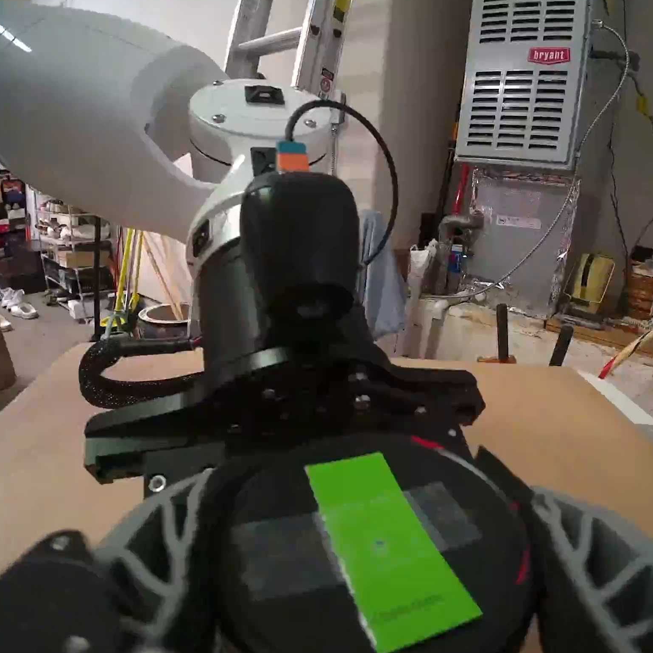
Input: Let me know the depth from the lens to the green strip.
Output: About 7.6 cm
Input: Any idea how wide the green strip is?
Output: About 2.0 cm
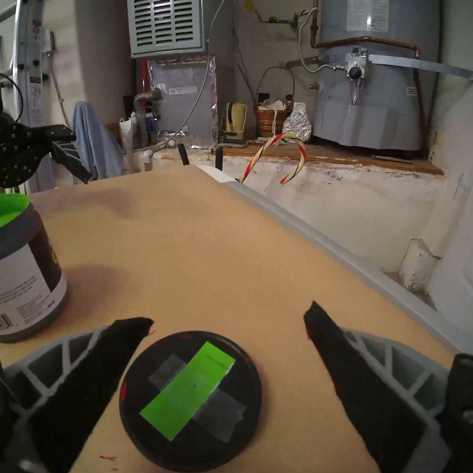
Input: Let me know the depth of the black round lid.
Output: About 11.2 cm
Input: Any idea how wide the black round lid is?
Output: About 7.0 cm
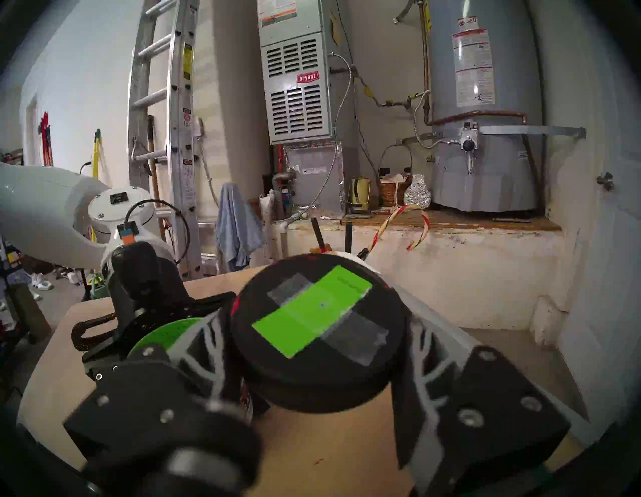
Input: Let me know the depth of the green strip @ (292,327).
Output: About 8.8 cm
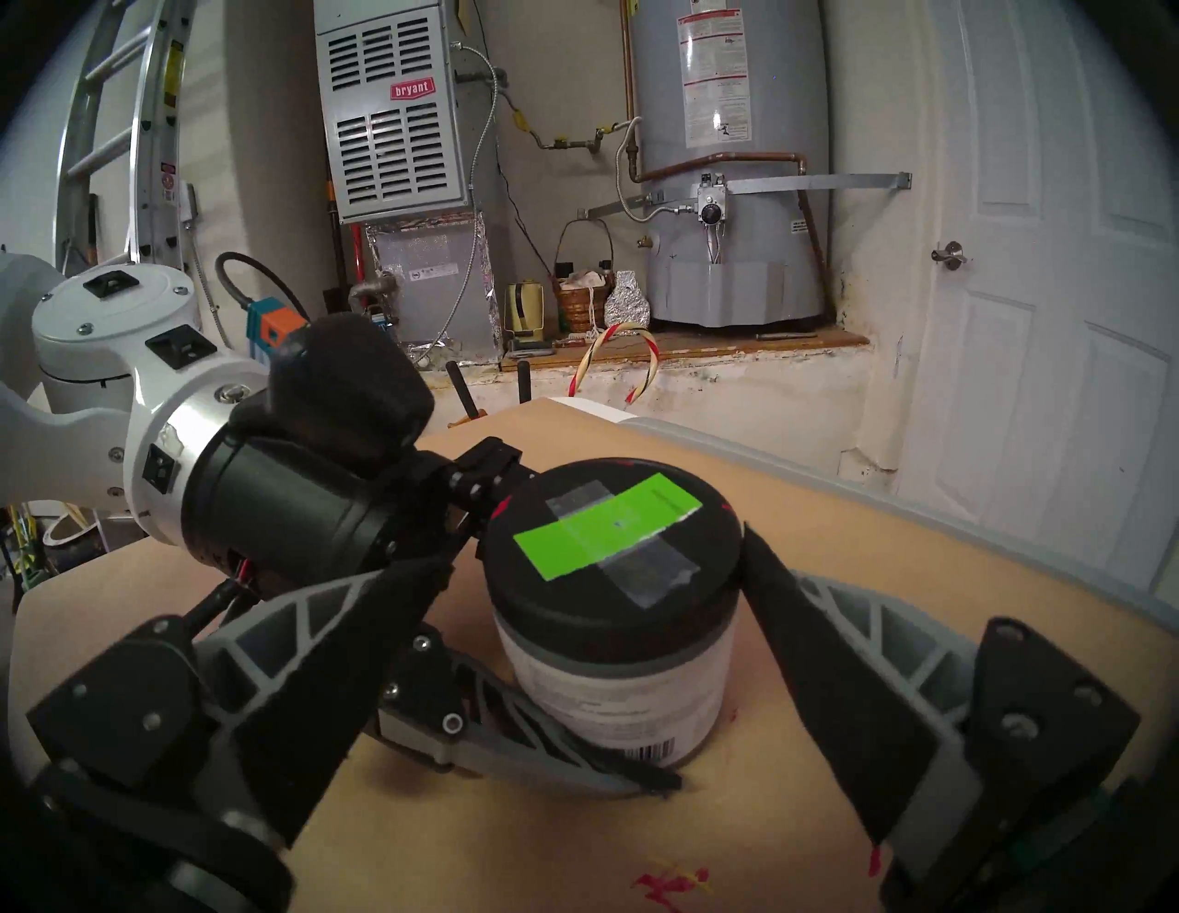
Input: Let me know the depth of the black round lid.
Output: About 10.1 cm
